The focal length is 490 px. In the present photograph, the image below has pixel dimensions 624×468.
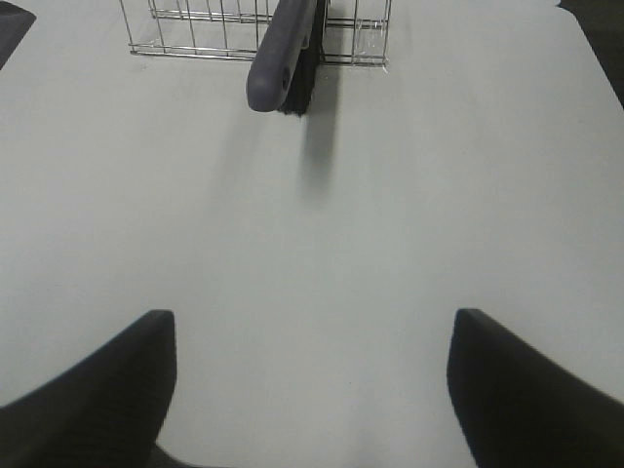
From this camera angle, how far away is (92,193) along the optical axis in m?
0.442

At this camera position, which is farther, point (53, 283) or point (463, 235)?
point (463, 235)

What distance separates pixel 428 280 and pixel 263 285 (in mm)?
134

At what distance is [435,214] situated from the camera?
17.28 inches

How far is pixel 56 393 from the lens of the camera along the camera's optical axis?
0.260 ft

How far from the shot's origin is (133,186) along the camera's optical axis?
17.66 inches

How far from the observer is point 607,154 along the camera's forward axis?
1.613ft

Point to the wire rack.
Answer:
(194, 29)

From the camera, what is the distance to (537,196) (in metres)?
0.455

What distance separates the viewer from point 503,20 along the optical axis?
0.636 meters

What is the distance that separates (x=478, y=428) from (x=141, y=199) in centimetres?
39.0

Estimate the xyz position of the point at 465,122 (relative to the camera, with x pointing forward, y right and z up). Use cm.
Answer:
(51.5, 16.1, 10.0)

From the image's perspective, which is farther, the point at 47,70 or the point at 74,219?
the point at 47,70

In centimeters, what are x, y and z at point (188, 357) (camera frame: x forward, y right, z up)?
(35.3, -8.9, -10.1)

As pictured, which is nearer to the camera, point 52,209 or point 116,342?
point 116,342

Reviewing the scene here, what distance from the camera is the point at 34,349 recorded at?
0.354 meters

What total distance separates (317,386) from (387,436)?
2.21 inches

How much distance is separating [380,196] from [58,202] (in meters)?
0.288
